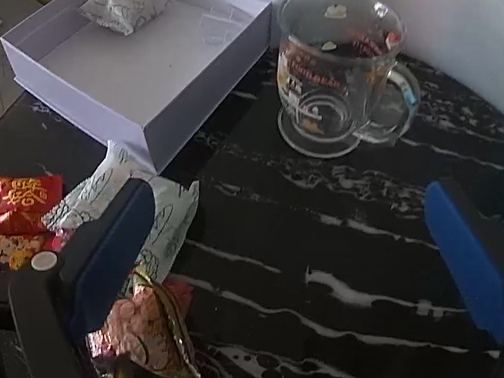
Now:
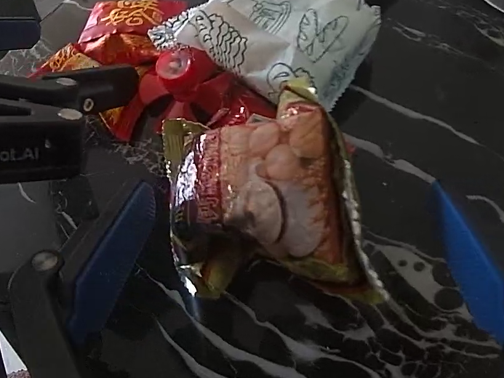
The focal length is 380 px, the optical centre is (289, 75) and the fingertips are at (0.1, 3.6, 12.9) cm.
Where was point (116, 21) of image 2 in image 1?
[14, 201]
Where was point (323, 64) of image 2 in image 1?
[159, 243]
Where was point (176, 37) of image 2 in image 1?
[61, 225]
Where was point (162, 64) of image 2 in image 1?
[57, 244]
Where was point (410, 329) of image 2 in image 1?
out of view
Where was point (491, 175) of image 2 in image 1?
[292, 294]
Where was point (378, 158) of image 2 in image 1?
[210, 292]
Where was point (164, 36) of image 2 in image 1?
[52, 221]
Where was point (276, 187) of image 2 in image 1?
[138, 337]
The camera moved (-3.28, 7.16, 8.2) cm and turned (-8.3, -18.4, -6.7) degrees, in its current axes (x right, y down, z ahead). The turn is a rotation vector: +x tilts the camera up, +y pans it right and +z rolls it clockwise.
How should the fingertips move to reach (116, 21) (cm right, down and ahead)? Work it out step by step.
In image 1: (14, 201)
Lens distortion: too large to triangulate
Estimated depth ≈ 21.1 cm
Right of the camera ≈ -10.5 cm
Down from the camera ≈ -3.3 cm
From the fingertips = (right, down, depth) − fingertips = (-10.5, -3.3, 21.1) − (0.1, 3.6, 12.9) = (-10.6, -6.9, 8.2) cm
Would the fingertips close on that exact spot? no
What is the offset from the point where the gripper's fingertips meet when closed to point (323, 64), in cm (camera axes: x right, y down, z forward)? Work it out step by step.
In image 1: (159, 243)
Lens distortion: too large to triangulate
Estimated depth ≈ 16.2 cm
Right of the camera = (x − centre x) × depth / focal length = (323 − 289) × 16.2 / 380 = 1.4 cm
Down from the camera = (y − centre y) × depth / focal length = (64 − 75) × 16.2 / 380 = -0.5 cm
From the fingertips = (right, down, depth) − fingertips = (1.4, -0.5, 16.2) − (0.1, 3.6, 12.9) = (1.3, -4.1, 3.3) cm
Would the fingertips close on that exact spot? no
